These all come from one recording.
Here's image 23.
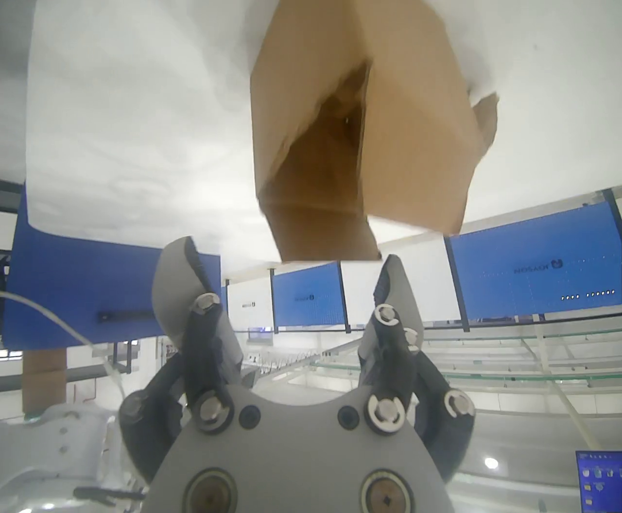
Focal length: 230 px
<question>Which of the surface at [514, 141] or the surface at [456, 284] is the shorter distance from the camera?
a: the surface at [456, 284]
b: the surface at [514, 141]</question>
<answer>b: the surface at [514, 141]</answer>
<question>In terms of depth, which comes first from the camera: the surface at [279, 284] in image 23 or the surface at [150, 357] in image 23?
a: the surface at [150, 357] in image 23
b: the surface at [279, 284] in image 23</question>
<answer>b: the surface at [279, 284] in image 23</answer>
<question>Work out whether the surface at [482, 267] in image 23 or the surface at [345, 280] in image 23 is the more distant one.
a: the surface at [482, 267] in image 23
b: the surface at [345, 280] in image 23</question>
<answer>b: the surface at [345, 280] in image 23</answer>
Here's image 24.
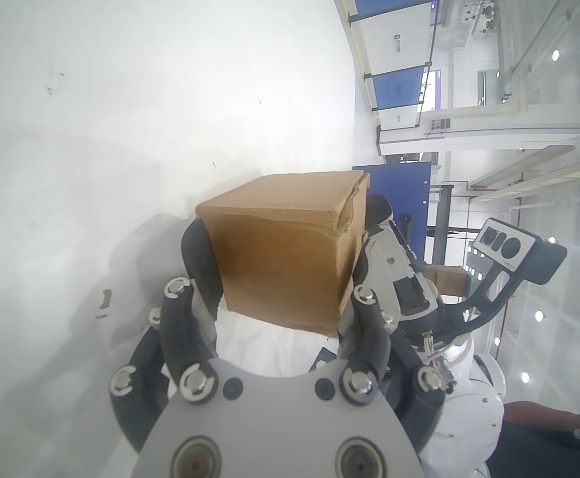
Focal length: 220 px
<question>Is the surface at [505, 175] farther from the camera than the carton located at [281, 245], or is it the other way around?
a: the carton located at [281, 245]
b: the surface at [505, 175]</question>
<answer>b: the surface at [505, 175]</answer>
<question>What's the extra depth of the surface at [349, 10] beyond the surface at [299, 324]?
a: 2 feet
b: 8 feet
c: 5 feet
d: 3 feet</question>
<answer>b: 8 feet</answer>
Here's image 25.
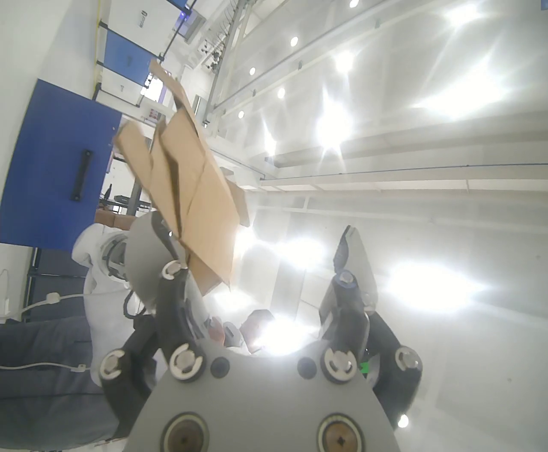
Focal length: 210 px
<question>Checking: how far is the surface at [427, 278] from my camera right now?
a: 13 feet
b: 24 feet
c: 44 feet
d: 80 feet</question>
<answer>a: 13 feet</answer>
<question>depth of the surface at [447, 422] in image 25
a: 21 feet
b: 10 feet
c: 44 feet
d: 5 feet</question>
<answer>b: 10 feet</answer>
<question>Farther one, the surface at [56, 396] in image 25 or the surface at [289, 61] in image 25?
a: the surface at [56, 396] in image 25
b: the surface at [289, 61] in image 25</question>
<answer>b: the surface at [289, 61] in image 25</answer>
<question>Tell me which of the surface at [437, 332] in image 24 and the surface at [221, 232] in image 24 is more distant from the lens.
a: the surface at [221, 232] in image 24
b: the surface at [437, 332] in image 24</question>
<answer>b: the surface at [437, 332] in image 24</answer>
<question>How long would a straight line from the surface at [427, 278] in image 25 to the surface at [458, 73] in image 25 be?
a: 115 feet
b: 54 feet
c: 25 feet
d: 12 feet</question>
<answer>d: 12 feet</answer>
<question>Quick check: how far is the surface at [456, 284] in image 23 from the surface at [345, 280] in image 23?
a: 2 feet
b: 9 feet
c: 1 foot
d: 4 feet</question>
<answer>d: 4 feet</answer>
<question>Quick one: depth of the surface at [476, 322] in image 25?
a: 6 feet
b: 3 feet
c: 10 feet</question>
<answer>c: 10 feet</answer>
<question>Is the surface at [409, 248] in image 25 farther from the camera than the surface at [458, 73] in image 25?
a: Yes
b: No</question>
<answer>a: Yes</answer>
